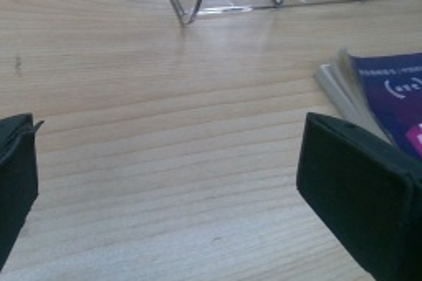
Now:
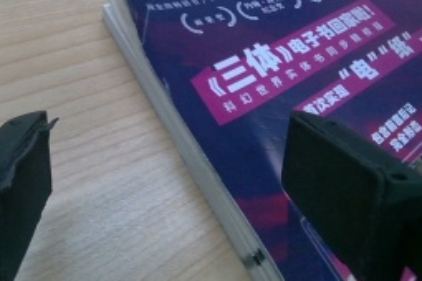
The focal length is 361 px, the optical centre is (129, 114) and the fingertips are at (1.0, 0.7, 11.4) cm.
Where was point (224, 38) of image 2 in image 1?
out of view
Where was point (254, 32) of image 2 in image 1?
out of view
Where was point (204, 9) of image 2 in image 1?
[401, 78]
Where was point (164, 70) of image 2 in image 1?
[384, 123]
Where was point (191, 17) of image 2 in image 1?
[392, 83]
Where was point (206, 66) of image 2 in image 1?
[413, 125]
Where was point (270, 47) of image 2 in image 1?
out of view
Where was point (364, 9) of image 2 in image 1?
out of view
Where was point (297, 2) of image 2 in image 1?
out of view
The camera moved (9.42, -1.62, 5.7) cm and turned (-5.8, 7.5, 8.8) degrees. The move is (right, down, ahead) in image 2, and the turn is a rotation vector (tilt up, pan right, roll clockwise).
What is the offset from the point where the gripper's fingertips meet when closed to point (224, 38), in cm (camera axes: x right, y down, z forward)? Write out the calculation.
Match in image 1: out of view, so can't triangulate
Estimated depth ≈ 17.0 cm
Right of the camera = (x - centre x) * depth / focal length = (224 - 129) * 17.0 / 361 = 4.5 cm
Down from the camera = (y - centre y) * depth / focal length = (38 - 114) * 17.0 / 361 = -3.6 cm
From the fingertips = (right, down, depth) - fingertips = (4.5, -3.6, 17.0) - (1.0, 0.7, 11.4) = (3.5, -4.3, 5.6) cm
Between the fingers? no
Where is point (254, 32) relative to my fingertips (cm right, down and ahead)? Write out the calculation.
Match in image 1: out of view, so can't triangulate
Estimated depth ≈ 17.5 cm
Right of the camera = (x - centre x) * depth / focal length = (254 - 129) * 17.5 / 361 = 6.1 cm
Down from the camera = (y - centre y) * depth / focal length = (32 - 114) * 17.5 / 361 = -4.0 cm
From the fingertips = (right, down, depth) - fingertips = (6.1, -4.0, 17.5) - (1.0, 0.7, 11.4) = (5.1, -4.7, 6.1) cm
Between the fingers? no
